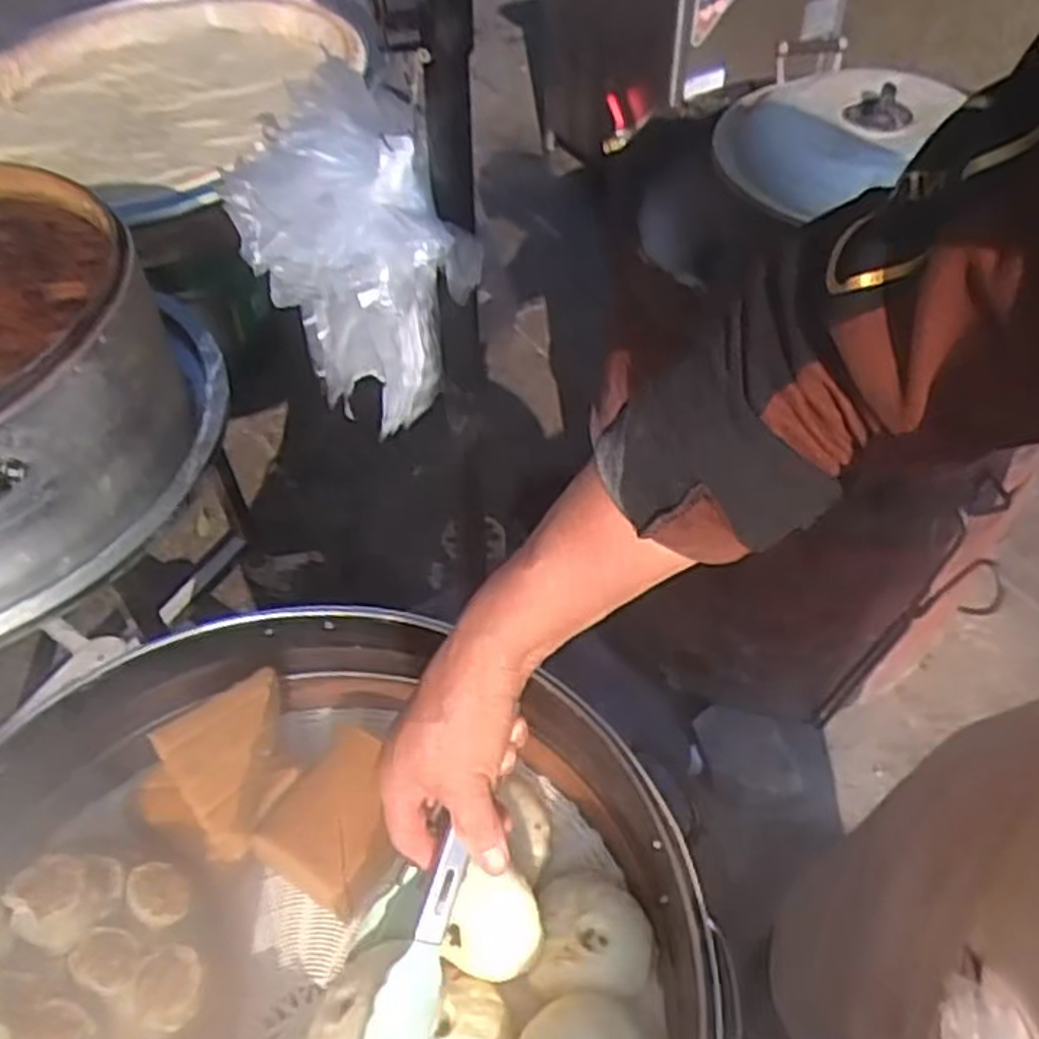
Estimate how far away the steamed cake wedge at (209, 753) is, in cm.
63.8
